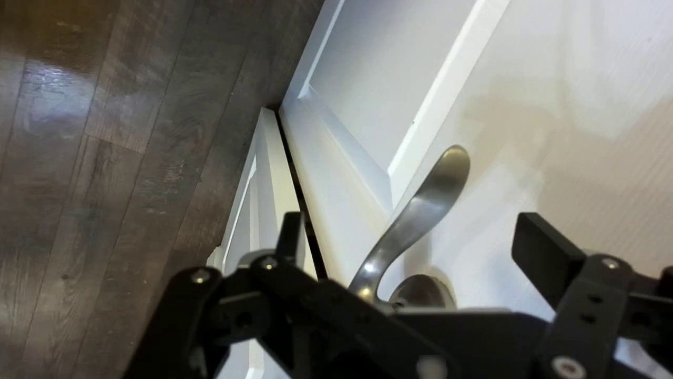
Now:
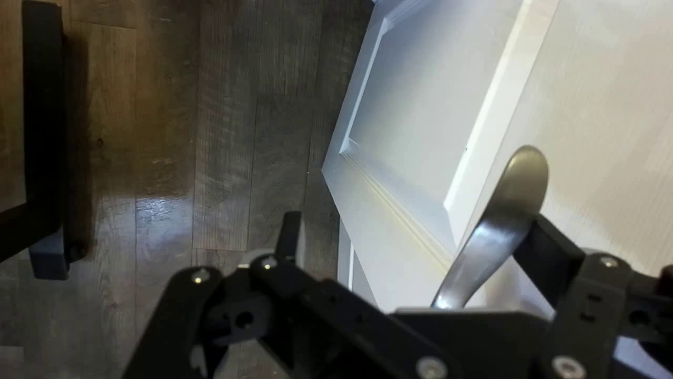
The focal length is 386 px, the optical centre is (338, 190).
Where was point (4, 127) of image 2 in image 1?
out of view
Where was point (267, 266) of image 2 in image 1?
on the gripper
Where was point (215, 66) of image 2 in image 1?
out of view
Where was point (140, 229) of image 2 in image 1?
[25, 94]
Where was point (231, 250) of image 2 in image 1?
[127, 148]
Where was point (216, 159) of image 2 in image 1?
[135, 45]
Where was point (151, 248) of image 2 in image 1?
[34, 119]
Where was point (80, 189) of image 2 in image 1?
out of view
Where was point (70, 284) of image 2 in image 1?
out of view
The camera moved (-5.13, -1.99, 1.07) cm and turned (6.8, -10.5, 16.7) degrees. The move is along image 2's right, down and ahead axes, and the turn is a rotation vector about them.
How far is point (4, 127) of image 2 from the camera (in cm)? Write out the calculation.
In image 1: out of view, so can't triangulate
Estimated depth: about 97.1 cm
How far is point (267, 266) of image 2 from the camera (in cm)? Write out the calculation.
In image 1: it moves with the camera, so can't triangulate
Estimated depth: about 11.2 cm
